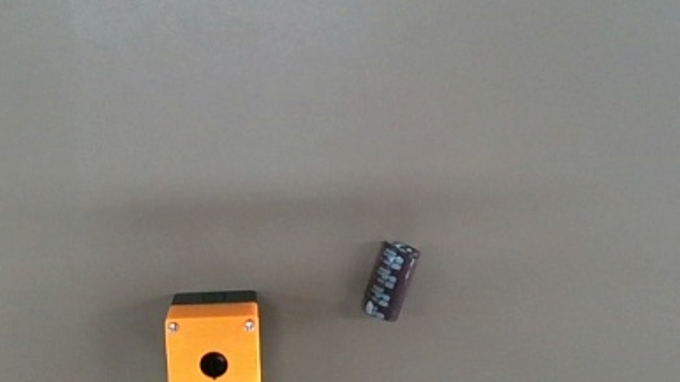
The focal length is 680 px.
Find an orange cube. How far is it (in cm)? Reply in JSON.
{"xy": [215, 356], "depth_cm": 53.7}
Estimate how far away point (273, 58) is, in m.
0.55
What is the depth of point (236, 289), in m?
0.58
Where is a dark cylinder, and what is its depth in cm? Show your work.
Pixel: (393, 279)
Endpoints: (377, 319), (402, 244)
Apparent size = sqrt((402 - 377)^2 + (319 - 244)^2) = 79 px
True size ≈ 6.5 cm
Depth = focal length * true size / apparent size = 680 * 6.5 / 79 = 55.9 cm
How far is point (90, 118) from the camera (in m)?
0.55
